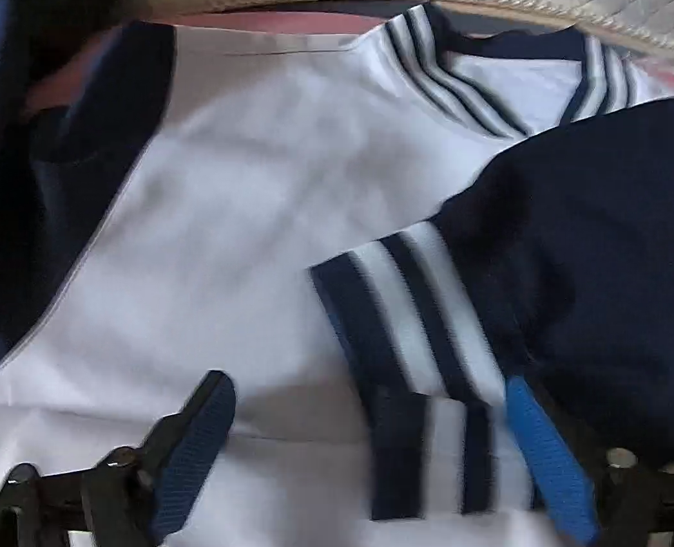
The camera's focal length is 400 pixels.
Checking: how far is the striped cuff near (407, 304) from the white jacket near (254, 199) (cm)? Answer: 7.5 centimeters.
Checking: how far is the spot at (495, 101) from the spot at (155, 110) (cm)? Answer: 18.8 centimeters.
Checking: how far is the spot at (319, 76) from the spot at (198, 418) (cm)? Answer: 18.4 centimeters.
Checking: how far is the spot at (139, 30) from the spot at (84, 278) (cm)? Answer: 13.8 centimeters.
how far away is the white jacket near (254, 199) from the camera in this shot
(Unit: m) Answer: 0.158 meters.
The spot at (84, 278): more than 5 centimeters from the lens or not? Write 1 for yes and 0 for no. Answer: 1
